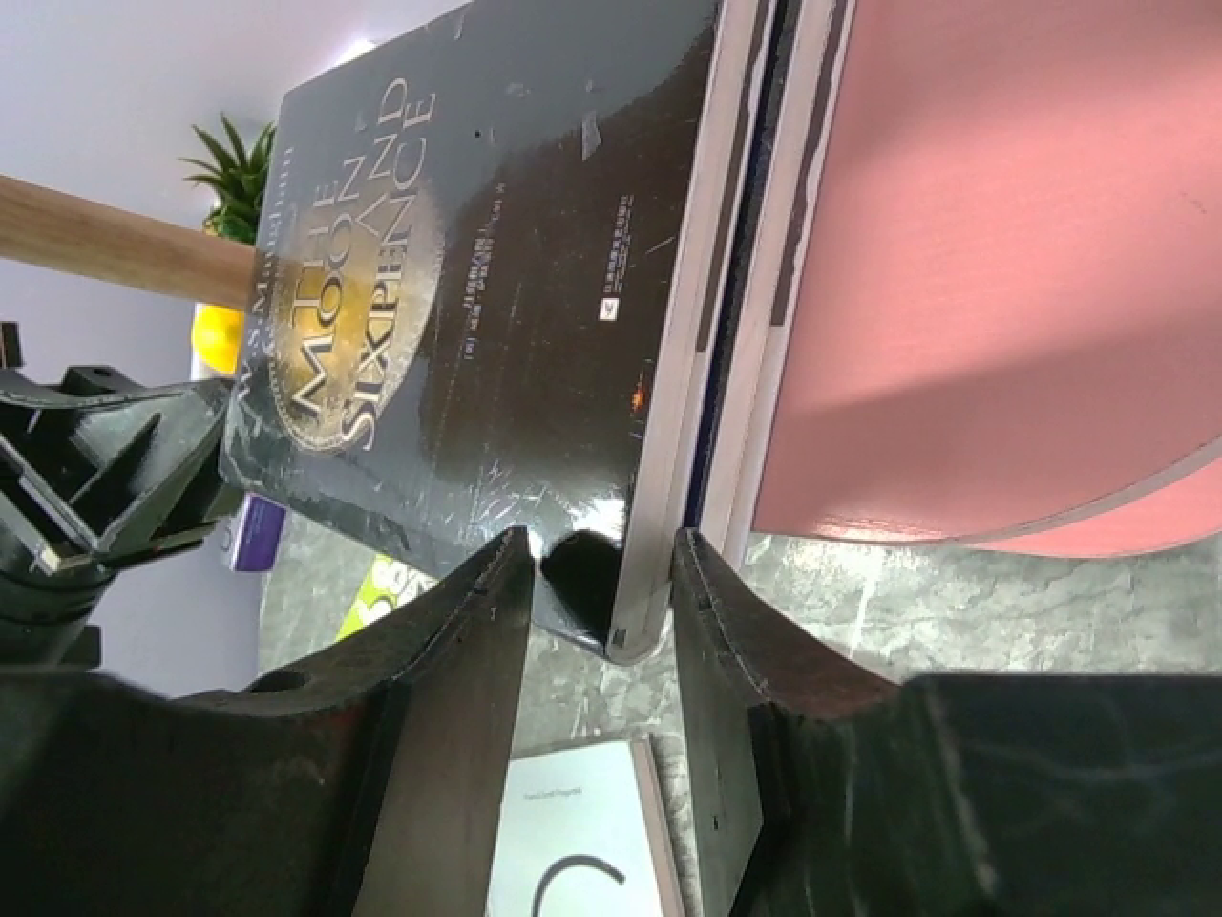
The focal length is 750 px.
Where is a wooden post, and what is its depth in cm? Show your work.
Position in the image: (58, 230)
Opposite edges: (114, 281), (130, 214)
Size in pixels = sqrt((130 - 114)^2 + (281 - 214)^2) = 69 px
Physical size ≈ 2.8 cm
Distance from the camera = focal length * physical size / size in pixels = 750 * 2.8 / 69 = 30.4 cm
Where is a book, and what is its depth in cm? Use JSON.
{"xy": [583, 841], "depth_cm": 42.3}
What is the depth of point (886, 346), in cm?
15.0
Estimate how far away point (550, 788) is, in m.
0.447
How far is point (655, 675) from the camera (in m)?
0.427
